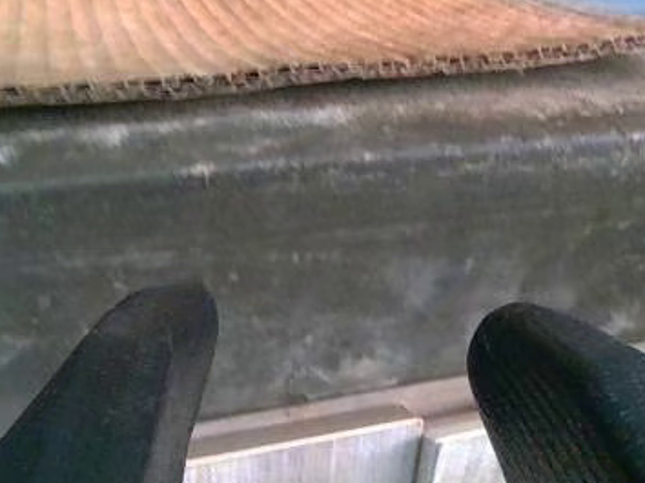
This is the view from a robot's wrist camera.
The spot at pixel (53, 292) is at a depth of 0.163 meters.
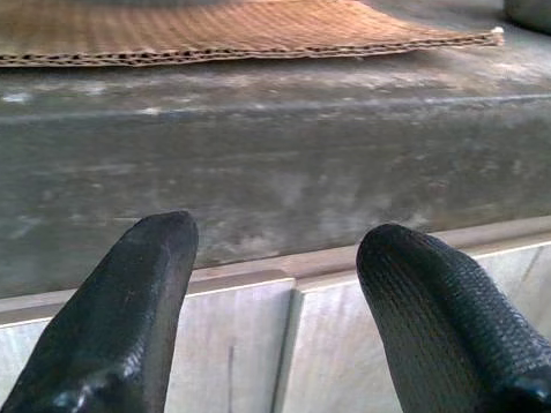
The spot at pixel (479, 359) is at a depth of 0.062 meters.
